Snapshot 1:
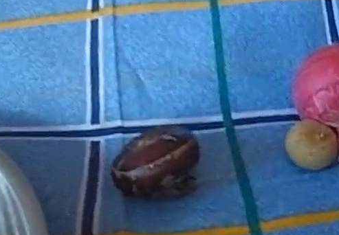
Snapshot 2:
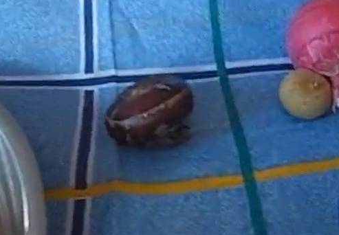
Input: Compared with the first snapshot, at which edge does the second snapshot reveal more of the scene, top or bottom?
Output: bottom
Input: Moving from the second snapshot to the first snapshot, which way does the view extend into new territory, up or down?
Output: up
